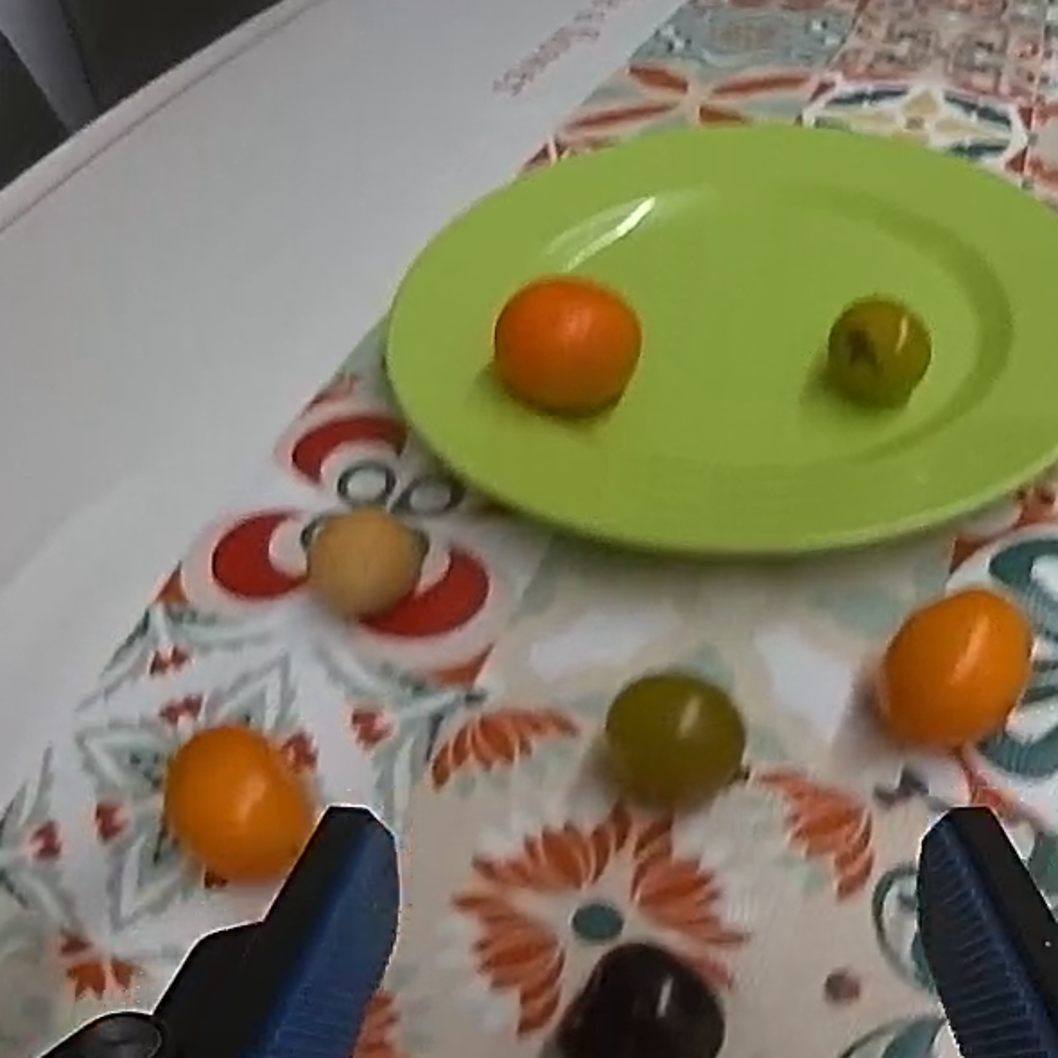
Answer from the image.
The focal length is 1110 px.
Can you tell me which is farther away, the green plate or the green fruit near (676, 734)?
The green plate.
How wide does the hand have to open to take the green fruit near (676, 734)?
1.0 in.
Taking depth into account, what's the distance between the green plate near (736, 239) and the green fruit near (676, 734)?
8.2 in.
